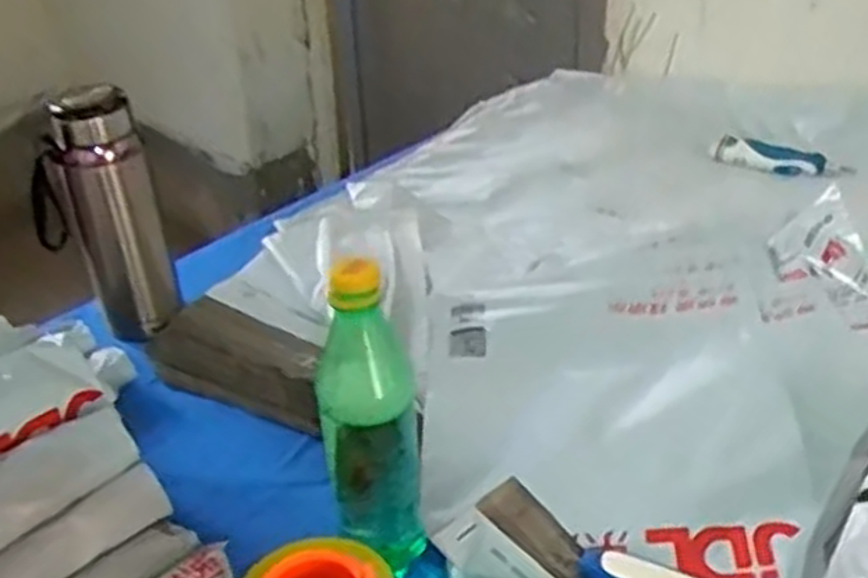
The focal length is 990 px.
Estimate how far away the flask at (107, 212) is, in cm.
94.9
